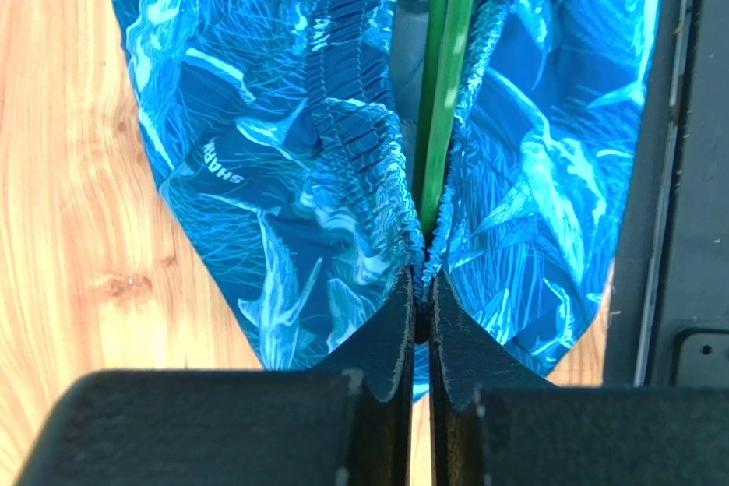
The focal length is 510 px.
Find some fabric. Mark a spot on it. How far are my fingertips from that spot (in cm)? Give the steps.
Where the fingertips would meet: pixel (425, 284), depth ≈ 14.9 cm
Fabric: pixel (273, 21), depth ≈ 23.4 cm
Forward = object depth - fingertip depth = 23.4 - 14.9 = 8.5 cm
Right of the fingertips ≈ -7.1 cm
Down from the fingertips ≈ -11.1 cm
Straight-line distance = √(forward² + right² + down²) = √(8.5² + (-7.1)² + (-11.1)²) = 15.7 cm
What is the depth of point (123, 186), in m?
0.281
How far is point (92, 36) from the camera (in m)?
0.267
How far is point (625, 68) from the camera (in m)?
0.245
